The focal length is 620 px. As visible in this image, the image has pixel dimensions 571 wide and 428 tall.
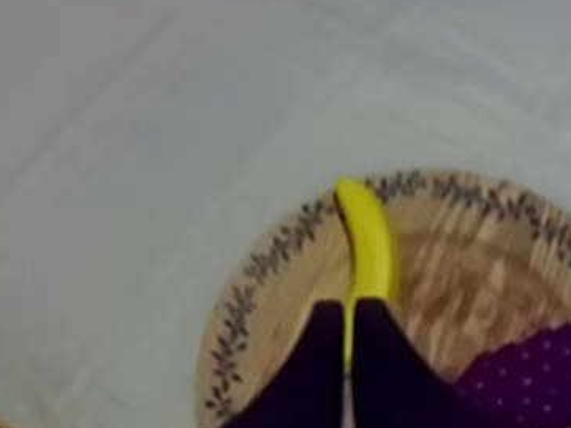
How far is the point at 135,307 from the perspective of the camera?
487 mm

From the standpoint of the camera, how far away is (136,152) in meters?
0.56

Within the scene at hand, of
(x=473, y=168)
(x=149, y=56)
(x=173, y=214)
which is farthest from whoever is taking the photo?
(x=149, y=56)

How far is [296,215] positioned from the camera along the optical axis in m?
0.48

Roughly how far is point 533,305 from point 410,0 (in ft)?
1.06

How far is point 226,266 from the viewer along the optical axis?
0.48m

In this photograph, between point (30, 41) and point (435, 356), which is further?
point (30, 41)

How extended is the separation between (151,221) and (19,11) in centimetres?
23.3

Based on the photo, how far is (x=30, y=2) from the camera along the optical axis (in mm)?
507

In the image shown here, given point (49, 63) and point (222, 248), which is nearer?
point (222, 248)

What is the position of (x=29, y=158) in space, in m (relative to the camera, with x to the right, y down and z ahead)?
(-0.260, -0.055, 0.579)

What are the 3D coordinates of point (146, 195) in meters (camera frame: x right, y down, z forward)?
(-0.124, -0.017, 0.535)

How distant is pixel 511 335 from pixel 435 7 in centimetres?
32.6

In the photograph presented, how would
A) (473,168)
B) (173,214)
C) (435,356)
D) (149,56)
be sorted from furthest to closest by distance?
(149,56) > (173,214) > (473,168) > (435,356)

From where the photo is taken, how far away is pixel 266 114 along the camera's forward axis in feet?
1.78

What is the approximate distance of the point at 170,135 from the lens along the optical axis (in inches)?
22.01

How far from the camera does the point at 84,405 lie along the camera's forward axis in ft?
1.50

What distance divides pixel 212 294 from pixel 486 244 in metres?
0.21

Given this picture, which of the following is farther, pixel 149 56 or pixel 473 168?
pixel 149 56

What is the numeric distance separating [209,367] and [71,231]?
0.20 meters

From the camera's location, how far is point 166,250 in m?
0.50

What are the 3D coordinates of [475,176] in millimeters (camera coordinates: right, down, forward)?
(148, -30, 462)

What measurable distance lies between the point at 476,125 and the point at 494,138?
1.9 centimetres
